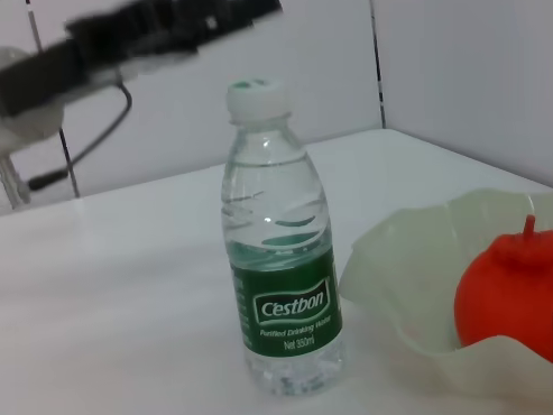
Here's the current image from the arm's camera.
> Would the fruit plate located at (x=406, y=265) sit on the left once the photo is rotated through 180 degrees?
yes
> Should a centred tool travel away from or towards the left side of the frame to grab the fruit plate located at (x=406, y=265)?
away from
